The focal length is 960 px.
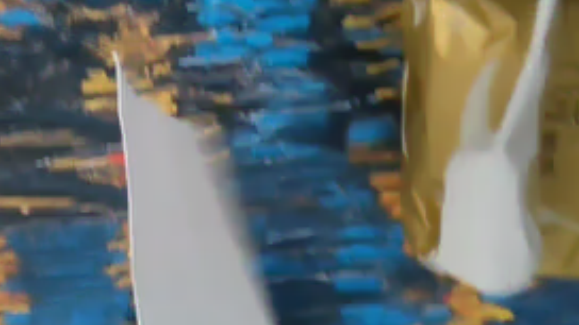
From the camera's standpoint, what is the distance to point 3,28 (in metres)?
0.45

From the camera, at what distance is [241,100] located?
46.2cm

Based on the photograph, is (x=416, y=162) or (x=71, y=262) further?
(x=71, y=262)

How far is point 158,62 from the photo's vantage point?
458 millimetres

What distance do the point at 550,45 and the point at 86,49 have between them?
8.27 inches

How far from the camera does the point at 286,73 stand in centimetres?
45.8

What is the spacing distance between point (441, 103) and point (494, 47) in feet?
0.10

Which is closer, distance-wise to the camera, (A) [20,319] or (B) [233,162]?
(B) [233,162]

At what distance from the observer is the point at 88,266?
492 millimetres

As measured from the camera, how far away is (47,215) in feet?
1.58

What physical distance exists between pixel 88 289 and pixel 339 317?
0.423ft

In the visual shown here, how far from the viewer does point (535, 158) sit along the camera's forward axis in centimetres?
38.9

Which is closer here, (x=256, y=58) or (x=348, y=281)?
(x=256, y=58)

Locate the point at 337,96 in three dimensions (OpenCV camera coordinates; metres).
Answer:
(0.023, -0.031, 0.461)

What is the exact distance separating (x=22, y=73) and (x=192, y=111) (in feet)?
0.28

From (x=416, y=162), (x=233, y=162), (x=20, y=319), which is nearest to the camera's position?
(x=416, y=162)

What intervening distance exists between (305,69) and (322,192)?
6.2 cm

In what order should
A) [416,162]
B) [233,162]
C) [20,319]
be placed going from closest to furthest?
1. [416,162]
2. [233,162]
3. [20,319]

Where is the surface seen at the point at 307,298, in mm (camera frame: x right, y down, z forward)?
(8, 68, 492)

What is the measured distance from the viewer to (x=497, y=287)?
1.326ft

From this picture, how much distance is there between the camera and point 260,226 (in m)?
0.48

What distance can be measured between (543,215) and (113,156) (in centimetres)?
20.0

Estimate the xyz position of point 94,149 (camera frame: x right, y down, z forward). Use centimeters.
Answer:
(-9.7, -0.6, 47.2)
